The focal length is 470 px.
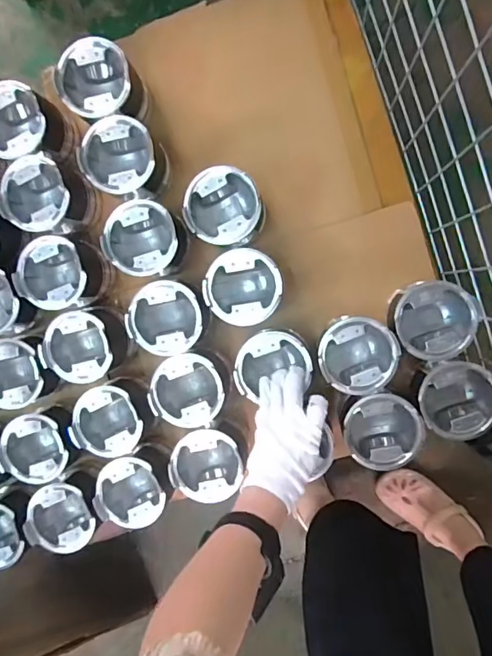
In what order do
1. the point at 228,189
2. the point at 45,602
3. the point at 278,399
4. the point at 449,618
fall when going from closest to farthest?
the point at 278,399 < the point at 228,189 < the point at 449,618 < the point at 45,602

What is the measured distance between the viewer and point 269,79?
687mm

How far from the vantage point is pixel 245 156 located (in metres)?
0.706

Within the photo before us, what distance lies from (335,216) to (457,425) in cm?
32.9

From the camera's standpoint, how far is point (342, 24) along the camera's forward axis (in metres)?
0.662

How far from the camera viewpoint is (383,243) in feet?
2.241

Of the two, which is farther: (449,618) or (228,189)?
(449,618)

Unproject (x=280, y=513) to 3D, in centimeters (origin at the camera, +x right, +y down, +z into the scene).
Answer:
(3.7, 19.9, 50.8)

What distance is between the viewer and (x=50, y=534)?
2.270 feet

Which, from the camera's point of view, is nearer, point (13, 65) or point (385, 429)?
point (385, 429)

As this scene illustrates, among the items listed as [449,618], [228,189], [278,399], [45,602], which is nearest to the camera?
[278,399]

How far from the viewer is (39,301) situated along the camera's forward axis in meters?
0.660

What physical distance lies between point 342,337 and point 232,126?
35.7 cm

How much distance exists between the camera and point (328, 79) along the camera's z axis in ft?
2.196

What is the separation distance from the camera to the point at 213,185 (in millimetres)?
609

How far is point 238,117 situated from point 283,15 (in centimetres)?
14.8

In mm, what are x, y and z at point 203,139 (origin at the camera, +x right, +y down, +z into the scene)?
(-63, -281, 705)

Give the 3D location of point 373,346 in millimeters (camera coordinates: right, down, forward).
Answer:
(174, 25, 646)

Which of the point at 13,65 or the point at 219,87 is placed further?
the point at 13,65

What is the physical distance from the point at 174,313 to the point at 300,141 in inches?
12.22

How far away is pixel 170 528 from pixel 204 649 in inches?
34.17

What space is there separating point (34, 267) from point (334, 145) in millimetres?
459

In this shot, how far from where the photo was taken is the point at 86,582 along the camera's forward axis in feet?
4.034
